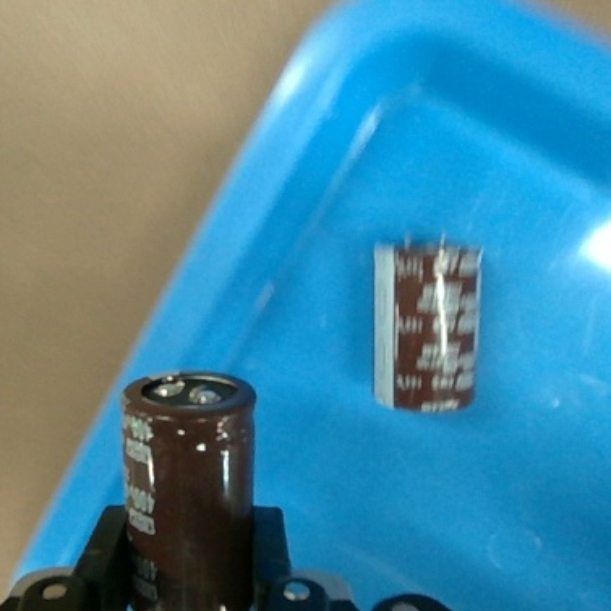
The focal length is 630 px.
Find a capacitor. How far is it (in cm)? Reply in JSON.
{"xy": [188, 521], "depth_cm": 13.1}
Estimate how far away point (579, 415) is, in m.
0.19
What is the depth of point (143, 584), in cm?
13.9
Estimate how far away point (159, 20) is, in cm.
20.5
